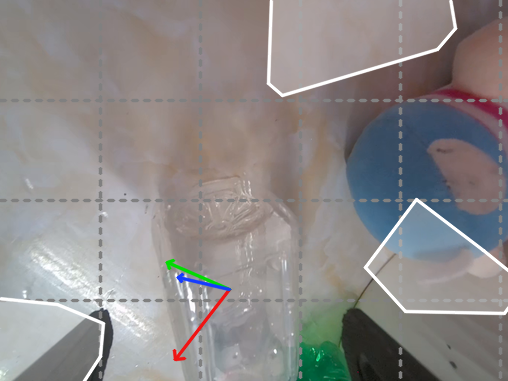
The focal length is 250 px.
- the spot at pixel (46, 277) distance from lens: 12 centimetres
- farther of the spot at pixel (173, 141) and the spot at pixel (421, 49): the spot at pixel (421, 49)
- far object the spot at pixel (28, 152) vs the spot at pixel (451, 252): the spot at pixel (451, 252)
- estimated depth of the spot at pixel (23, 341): 13 centimetres
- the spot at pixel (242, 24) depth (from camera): 12 centimetres
